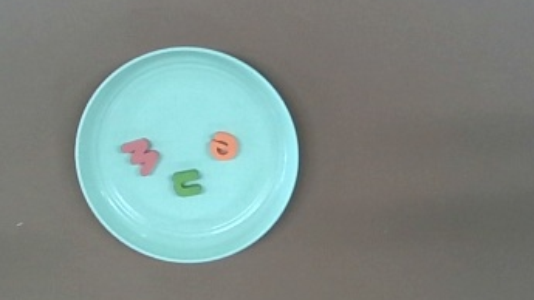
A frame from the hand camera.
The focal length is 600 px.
Input: I'm curious how wide the blue plate is. Report lengths in centimetres. Number only.
Output: 19.8
Input: Find the distance between the blue plate and the camera. Report lengths in centimetres. Number only.
Output: 56.0
